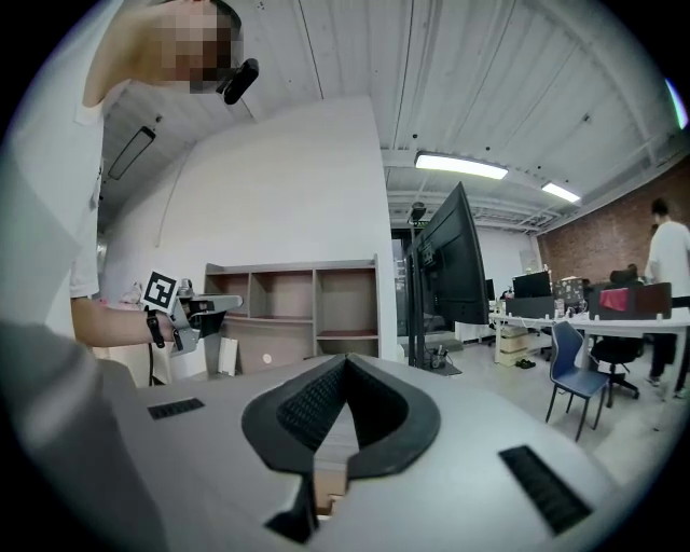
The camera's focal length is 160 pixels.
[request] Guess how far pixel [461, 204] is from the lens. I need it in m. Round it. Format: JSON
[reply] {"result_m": 0.69}
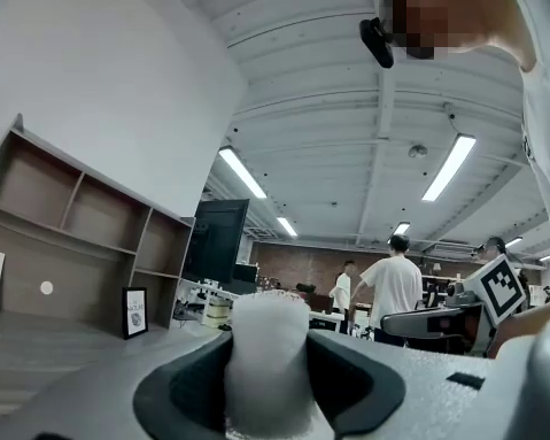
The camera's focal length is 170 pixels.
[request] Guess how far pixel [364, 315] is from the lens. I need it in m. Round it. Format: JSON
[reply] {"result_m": 4.03}
